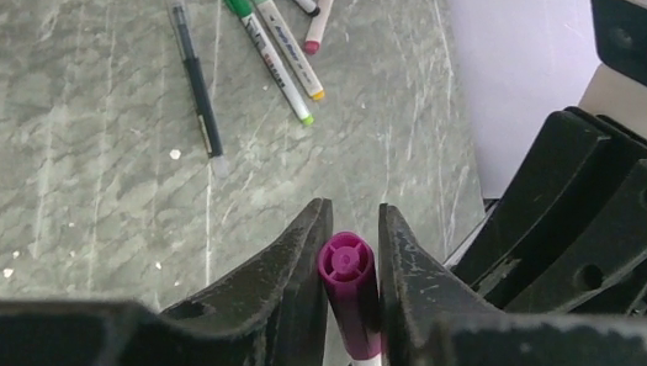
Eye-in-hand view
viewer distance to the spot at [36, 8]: 28.1 centimeters
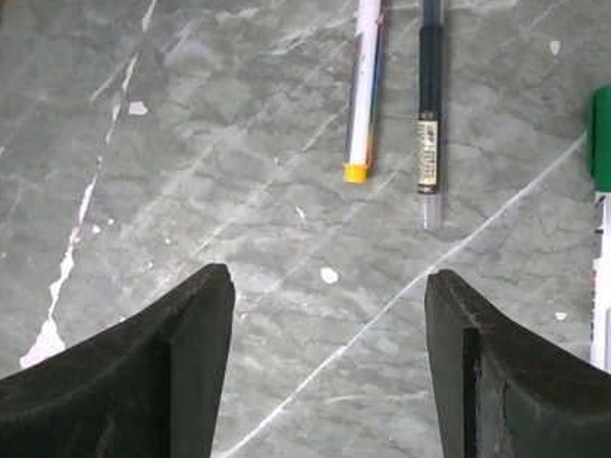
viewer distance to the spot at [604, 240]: 23.7 centimeters
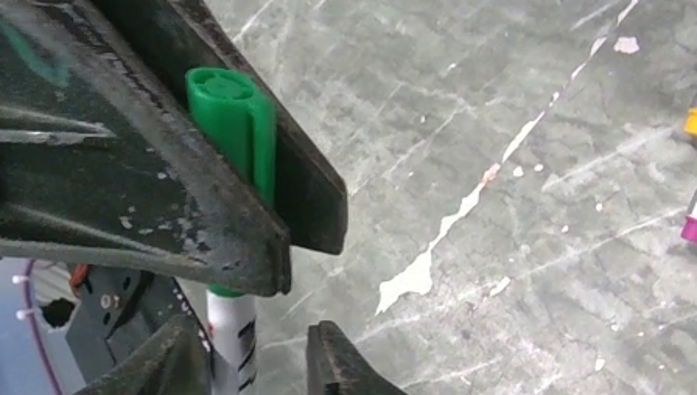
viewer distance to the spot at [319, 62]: 36.4 centimeters
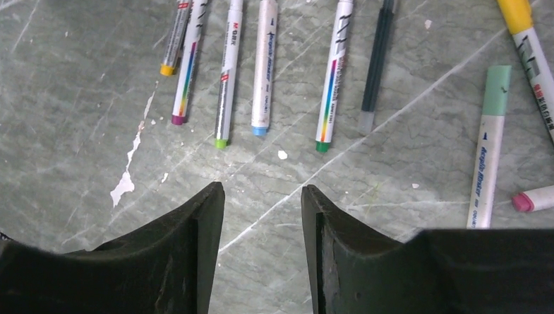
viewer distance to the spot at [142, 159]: 26.3 centimeters
